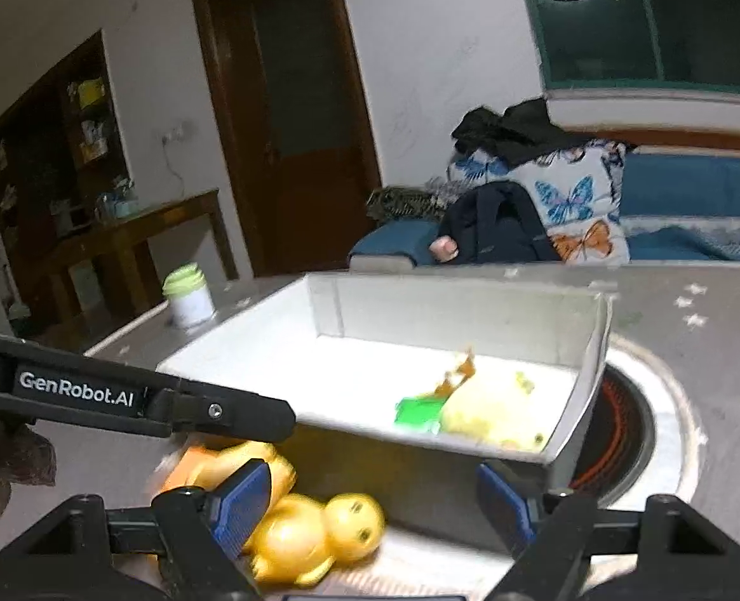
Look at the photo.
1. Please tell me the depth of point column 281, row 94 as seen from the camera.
I'd estimate 244.9 cm.
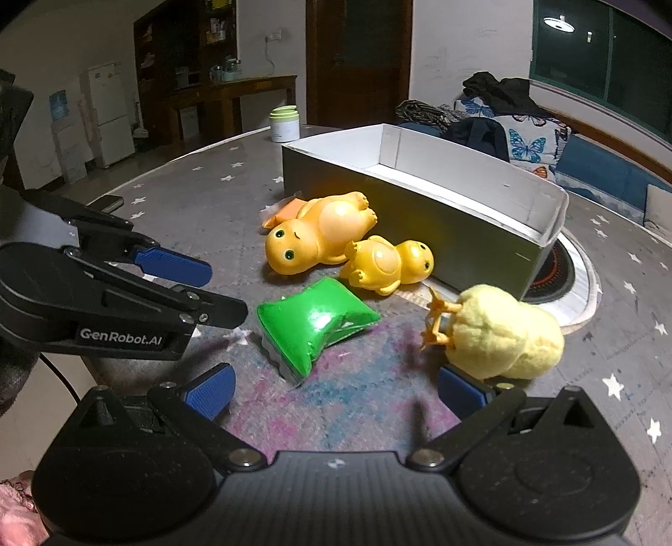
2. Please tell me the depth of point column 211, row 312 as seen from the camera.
I'd estimate 15.8 cm.
